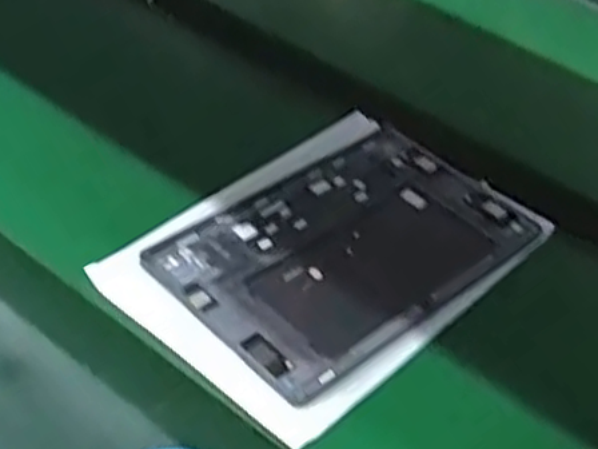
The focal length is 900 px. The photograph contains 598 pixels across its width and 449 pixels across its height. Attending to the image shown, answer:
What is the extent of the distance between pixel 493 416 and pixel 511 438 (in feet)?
0.062

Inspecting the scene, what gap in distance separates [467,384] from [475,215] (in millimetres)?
157

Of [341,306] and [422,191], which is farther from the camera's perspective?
[422,191]

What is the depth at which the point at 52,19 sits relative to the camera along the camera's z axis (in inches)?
37.81

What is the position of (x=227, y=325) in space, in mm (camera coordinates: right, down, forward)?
(-46, 66, 592)

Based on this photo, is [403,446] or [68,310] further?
[68,310]

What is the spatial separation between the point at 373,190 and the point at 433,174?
54 mm

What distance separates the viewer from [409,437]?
550mm

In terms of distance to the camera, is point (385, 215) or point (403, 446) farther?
point (385, 215)

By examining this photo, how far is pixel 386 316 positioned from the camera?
0.606 meters

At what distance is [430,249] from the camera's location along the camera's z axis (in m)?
0.662

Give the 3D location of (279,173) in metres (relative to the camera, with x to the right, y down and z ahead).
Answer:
(-0.015, -0.040, 0.712)

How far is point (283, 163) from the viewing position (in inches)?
28.31

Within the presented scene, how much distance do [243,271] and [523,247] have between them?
21.2 centimetres

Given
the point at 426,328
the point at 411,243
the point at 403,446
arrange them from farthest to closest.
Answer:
the point at 411,243
the point at 426,328
the point at 403,446

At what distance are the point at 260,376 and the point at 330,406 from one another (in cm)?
4.7

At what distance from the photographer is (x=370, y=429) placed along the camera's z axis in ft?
1.788

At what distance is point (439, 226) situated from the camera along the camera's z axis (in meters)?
0.685

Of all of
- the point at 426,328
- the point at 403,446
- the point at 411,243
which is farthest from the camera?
the point at 411,243

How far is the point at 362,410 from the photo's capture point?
552 millimetres

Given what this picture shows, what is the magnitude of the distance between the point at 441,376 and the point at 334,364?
0.239ft

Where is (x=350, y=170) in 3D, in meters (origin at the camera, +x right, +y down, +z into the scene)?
(0.041, -0.043, 0.725)

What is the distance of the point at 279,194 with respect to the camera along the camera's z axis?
0.692m
